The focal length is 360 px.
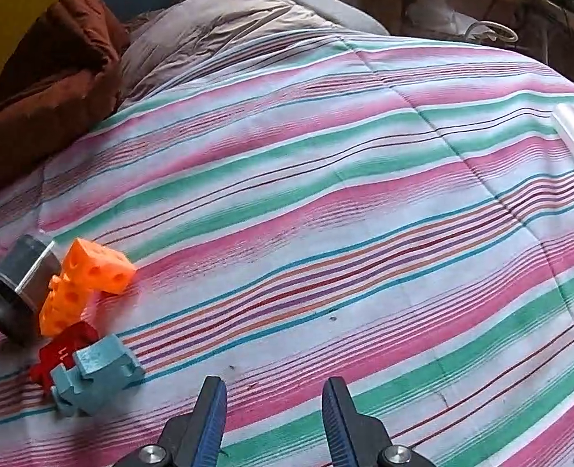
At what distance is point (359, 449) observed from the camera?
2.99 inches

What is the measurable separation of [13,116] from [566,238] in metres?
0.466

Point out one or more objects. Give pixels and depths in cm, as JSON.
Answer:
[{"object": "orange block", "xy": [85, 283], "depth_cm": 17.2}, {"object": "black-and-grey cylinder", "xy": [12, 286], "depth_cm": 16.1}]

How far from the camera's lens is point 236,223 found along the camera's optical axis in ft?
0.721

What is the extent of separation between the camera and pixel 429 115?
276 millimetres

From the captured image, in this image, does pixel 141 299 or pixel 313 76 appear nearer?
pixel 141 299

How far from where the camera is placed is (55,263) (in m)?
0.188

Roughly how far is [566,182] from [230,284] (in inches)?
10.81

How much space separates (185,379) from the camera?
0.531 feet

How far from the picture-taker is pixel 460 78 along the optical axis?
319mm

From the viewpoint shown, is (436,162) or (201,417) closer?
(201,417)

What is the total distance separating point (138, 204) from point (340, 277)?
150 mm

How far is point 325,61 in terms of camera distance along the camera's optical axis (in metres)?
0.336

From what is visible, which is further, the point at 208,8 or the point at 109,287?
the point at 208,8

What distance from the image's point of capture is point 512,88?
0.308 metres

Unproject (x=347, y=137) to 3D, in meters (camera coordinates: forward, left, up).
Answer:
(0.263, -0.046, 0.074)

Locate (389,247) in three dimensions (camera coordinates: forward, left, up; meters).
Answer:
(0.199, -0.059, -0.007)

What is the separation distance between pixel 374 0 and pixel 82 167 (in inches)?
26.41
